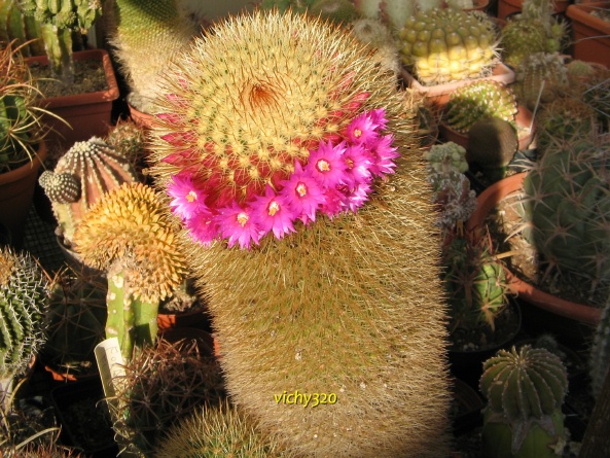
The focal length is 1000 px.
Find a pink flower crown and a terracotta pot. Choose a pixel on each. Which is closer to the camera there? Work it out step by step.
Pink flower crown: pixel (295, 194), depth ≈ 37.3 cm
Terracotta pot: pixel (513, 280), depth ≈ 62.1 cm
Depths: 37.3 < 62.1
Closer to the camera: pink flower crown
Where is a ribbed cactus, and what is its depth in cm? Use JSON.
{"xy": [132, 259], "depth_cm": 49.1}
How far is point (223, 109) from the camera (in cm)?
38.4
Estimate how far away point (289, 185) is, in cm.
37.2
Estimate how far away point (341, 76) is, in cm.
39.2
